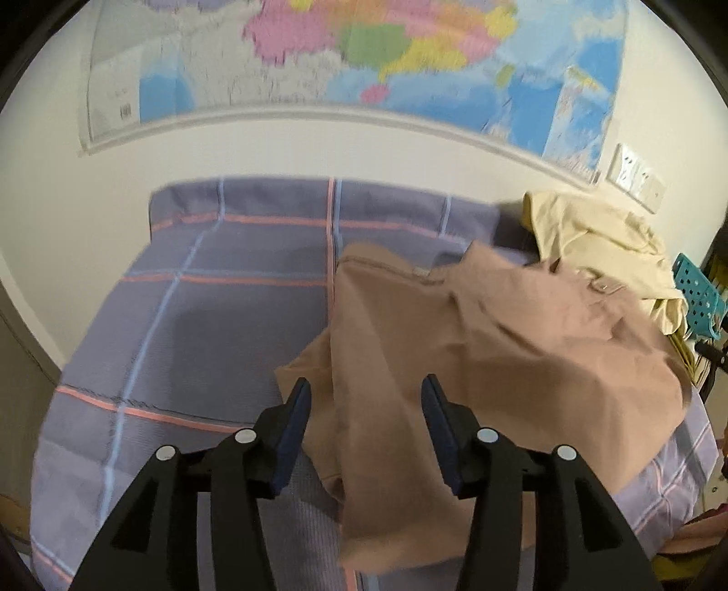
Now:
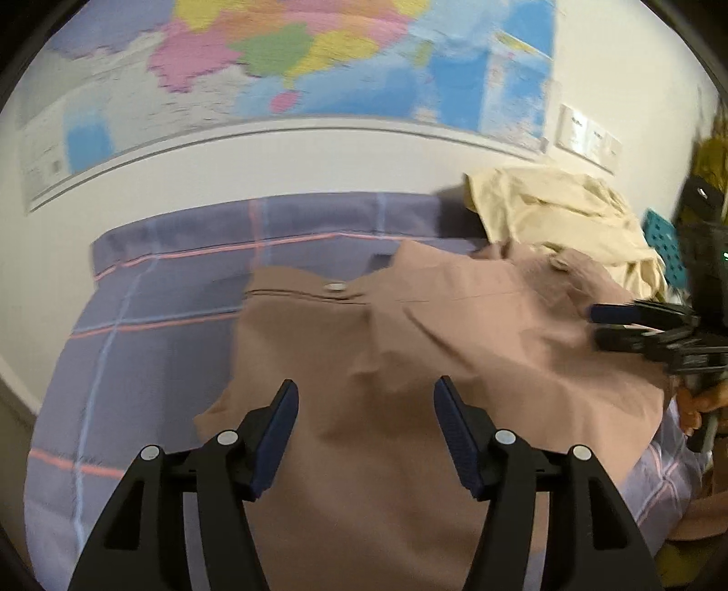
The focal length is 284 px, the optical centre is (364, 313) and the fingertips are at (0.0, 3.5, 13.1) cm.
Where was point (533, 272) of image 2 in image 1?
[581, 290]
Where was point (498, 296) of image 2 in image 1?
[553, 305]
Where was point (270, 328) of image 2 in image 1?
[367, 294]
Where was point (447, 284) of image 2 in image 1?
[513, 287]
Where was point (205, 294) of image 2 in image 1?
[276, 260]
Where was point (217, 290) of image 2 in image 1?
[288, 258]
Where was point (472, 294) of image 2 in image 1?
[533, 300]
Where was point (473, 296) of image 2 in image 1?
[533, 301]
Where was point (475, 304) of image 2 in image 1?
[535, 308]
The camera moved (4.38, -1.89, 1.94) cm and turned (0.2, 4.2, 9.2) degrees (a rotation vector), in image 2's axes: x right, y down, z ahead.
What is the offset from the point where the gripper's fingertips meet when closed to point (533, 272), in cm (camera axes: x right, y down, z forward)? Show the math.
Same point in image 1: (581, 290)
Lens distortion: too large to triangulate
Estimated depth: about 25.4 cm
Right of the camera: about 17.6 cm
Down from the camera: about -4.3 cm
From the fingertips = (right, down, depth) - fingertips = (17.6, -4.3, 25.4) - (0.0, 3.5, 13.1) = (17.6, -7.8, 12.3) cm
Between the fingers? no
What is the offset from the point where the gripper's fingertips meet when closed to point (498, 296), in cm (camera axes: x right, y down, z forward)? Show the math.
Same point in image 1: (553, 305)
Lens distortion: too large to triangulate
Estimated depth: about 21.7 cm
Right of the camera: about 11.1 cm
Down from the camera: about -1.4 cm
From the fingertips = (right, down, depth) - fingertips = (11.1, -1.4, 21.7) - (0.0, 3.5, 13.1) = (11.1, -4.9, 8.6) cm
Between the fingers? no
